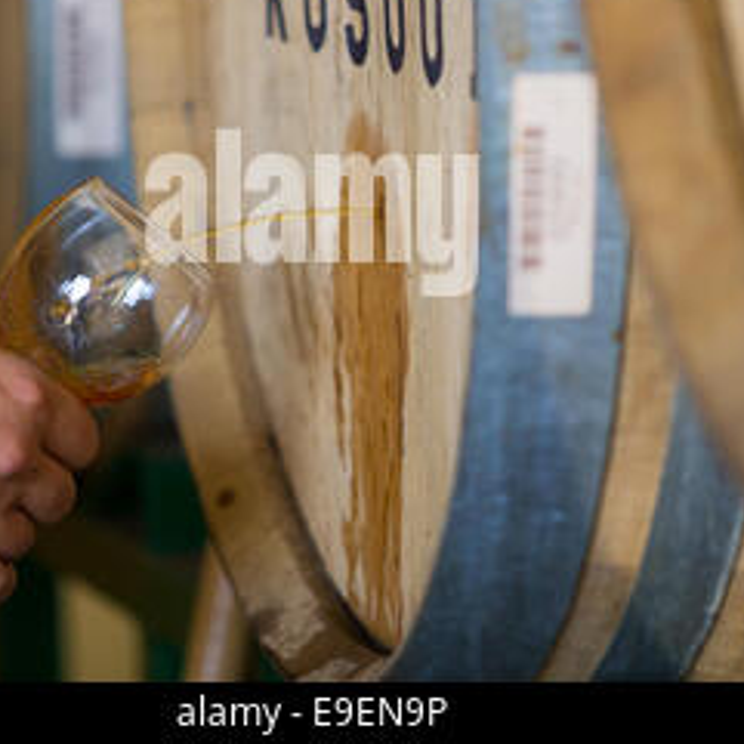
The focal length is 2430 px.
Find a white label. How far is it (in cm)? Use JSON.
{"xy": [554, 196], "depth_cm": 101.0}
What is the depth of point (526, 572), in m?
1.09
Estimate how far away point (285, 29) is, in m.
1.33
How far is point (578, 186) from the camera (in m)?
1.00
